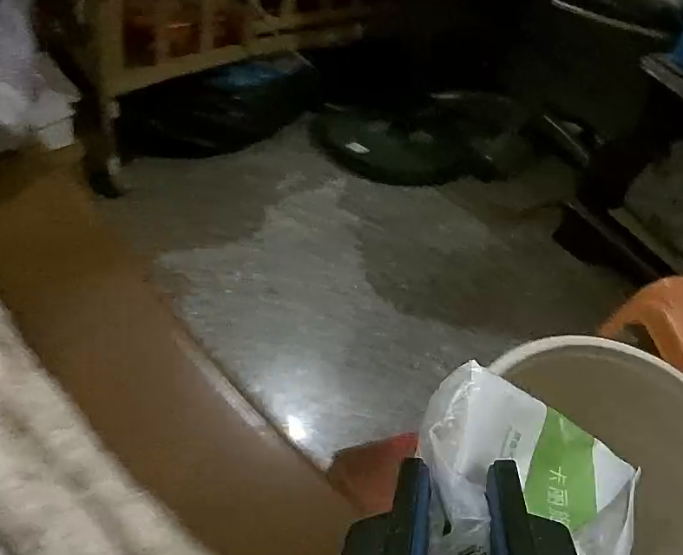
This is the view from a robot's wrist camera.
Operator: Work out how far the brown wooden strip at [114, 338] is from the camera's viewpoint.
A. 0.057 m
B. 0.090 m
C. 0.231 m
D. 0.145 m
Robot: C
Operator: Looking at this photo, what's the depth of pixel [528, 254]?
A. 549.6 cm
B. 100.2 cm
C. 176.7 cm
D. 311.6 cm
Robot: B
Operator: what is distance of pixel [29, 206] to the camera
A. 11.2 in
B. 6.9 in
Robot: A
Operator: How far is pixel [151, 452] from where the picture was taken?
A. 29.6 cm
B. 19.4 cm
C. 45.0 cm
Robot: B
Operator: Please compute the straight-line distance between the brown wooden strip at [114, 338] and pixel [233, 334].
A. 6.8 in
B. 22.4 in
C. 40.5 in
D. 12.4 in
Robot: B
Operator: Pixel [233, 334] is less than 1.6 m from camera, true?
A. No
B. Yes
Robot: B
